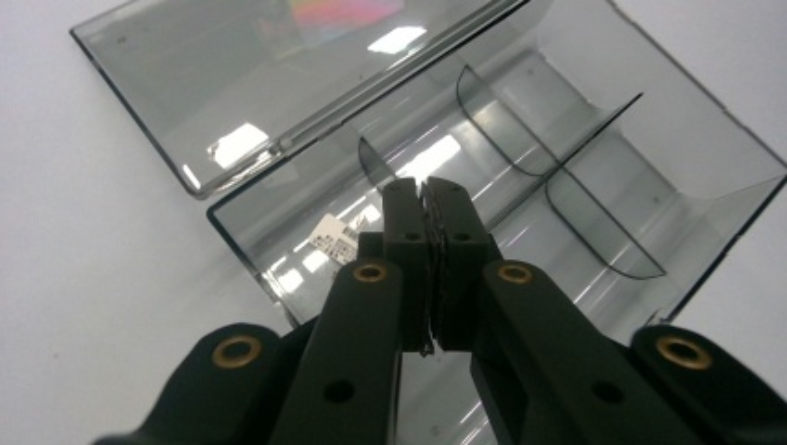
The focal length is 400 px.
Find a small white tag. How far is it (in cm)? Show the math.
Pixel: (335, 238)
Edges: (326, 255), (346, 225)
Span in the image = √((346 - 326)² + (255 - 225)²) = 36 px
True span ≈ 1.5 cm
Distance from the camera = focal length × true span / span in the image = 400 × 1.5 / 36 = 16.7 cm
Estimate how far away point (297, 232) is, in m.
0.17
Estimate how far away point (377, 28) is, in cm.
20.2
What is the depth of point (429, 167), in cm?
18.2
